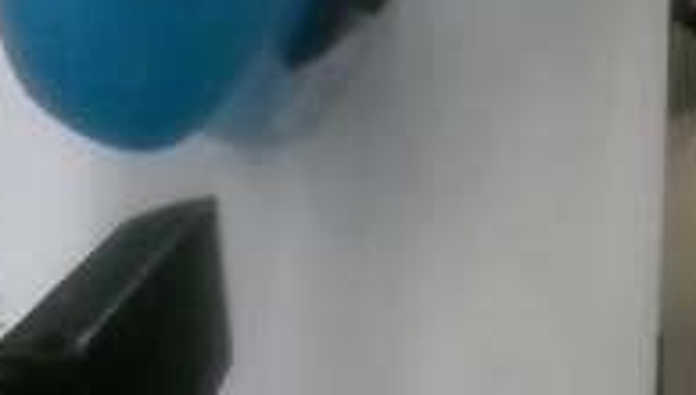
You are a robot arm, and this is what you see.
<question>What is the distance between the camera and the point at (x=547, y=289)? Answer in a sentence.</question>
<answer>I'd estimate 29.0 cm.</answer>
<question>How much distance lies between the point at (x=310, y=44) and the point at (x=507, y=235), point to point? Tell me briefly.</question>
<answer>roughly 13.9 cm</answer>
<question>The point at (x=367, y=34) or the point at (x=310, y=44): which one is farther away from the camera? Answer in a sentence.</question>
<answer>The point at (x=367, y=34) is farther.</answer>
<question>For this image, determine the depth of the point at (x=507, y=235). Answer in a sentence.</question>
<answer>Its depth is about 29.0 cm.</answer>
